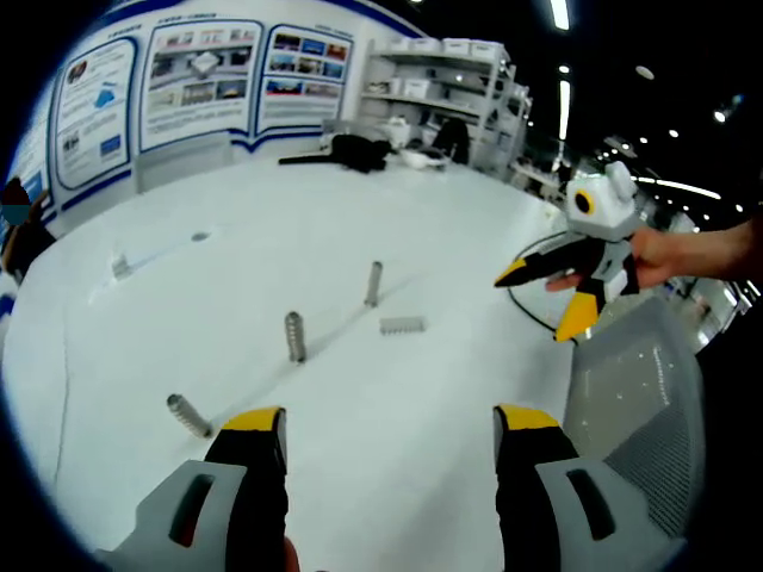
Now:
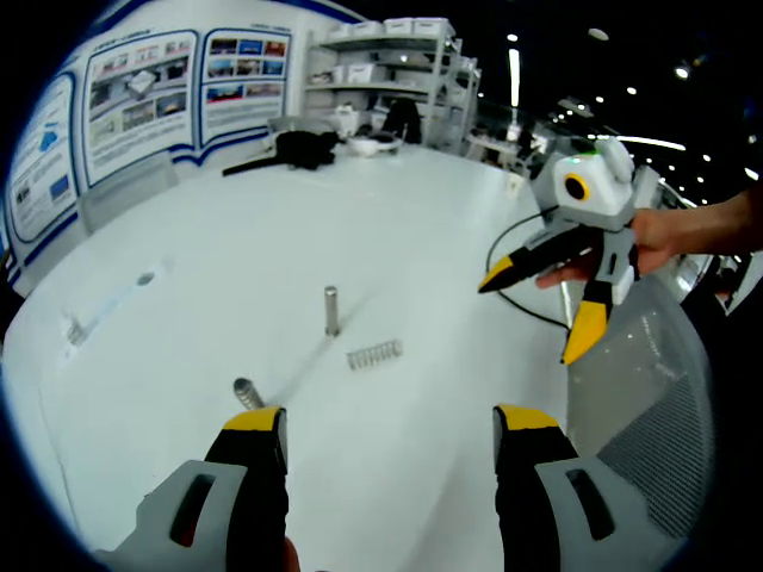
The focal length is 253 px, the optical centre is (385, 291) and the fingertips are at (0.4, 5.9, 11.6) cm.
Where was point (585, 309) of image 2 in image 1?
[578, 298]
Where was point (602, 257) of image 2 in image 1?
[600, 262]
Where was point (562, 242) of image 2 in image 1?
[570, 251]
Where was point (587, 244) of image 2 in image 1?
[594, 258]
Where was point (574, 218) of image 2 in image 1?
[581, 230]
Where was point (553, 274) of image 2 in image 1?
[562, 280]
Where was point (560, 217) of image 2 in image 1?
[571, 230]
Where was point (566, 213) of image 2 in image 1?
[575, 226]
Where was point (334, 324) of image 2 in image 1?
[373, 296]
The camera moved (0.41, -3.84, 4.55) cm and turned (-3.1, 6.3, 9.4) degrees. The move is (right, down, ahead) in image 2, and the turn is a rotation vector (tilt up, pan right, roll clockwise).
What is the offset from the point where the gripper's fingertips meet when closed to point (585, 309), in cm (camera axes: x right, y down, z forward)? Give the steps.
Same point in image 1: (578, 298)
Lens distortion: too large to triangulate
Estimated depth ≈ 13.3 cm
Right of the camera ≈ 13.7 cm
Down from the camera ≈ 1.2 cm
From the fingertips = (right, down, depth) - fingertips = (13.7, 1.2, 13.3) - (0.4, 5.9, 11.6) = (13.3, -4.7, 1.7) cm
Between the fingers? no
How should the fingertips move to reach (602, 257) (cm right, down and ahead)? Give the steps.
Same point in image 1: (600, 262)
Lens distortion: too large to triangulate
Estimated depth ≈ 14.9 cm
Right of the camera ≈ 17.7 cm
Down from the camera ≈ -2.8 cm
From the fingertips = (right, down, depth) - fingertips = (17.7, -2.8, 14.9) - (0.4, 5.9, 11.6) = (17.3, -8.7, 3.3) cm
Between the fingers? no
